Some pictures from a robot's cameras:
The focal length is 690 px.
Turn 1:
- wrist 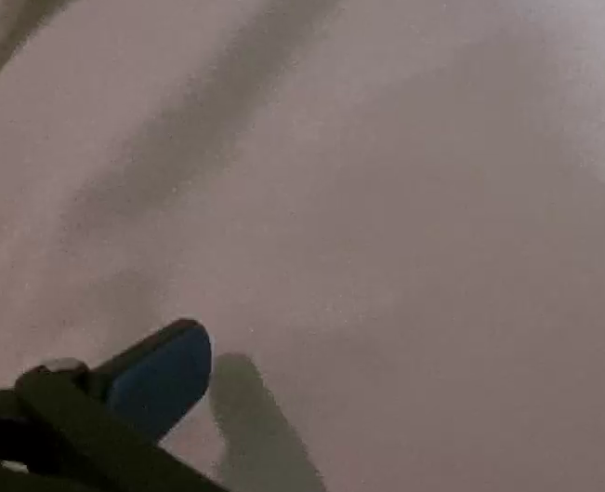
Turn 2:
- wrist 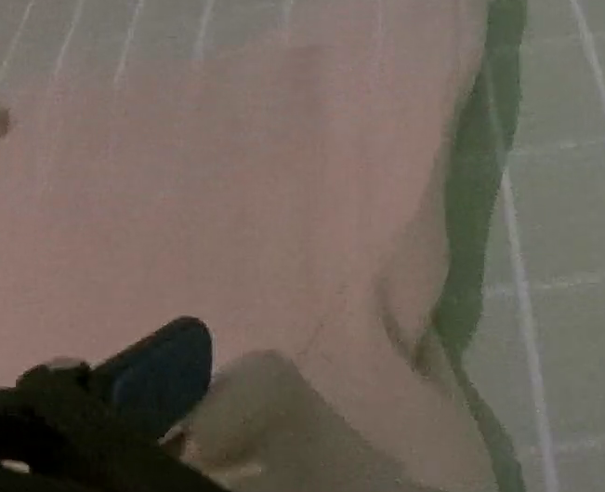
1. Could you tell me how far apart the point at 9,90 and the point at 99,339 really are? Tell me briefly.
Around 16 centimeters.
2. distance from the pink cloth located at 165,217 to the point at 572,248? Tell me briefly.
~14 centimeters
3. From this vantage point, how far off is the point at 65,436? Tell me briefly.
Roughly 8 centimeters.
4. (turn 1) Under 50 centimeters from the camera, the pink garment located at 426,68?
yes
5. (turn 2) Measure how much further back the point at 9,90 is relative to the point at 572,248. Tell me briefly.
Approximately 13 centimeters.
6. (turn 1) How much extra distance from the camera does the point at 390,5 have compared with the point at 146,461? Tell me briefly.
By about 15 centimeters.
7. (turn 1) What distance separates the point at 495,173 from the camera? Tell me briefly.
The point at 495,173 sits about 19 centimeters away.
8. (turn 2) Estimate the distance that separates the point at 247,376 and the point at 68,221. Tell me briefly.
Roughly 11 centimeters.
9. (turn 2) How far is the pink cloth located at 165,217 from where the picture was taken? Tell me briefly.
Roughly 24 centimeters.
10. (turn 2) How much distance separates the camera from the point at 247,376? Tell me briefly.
20 centimeters from the camera.
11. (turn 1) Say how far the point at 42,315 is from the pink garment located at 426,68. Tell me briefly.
Close to 14 centimeters.
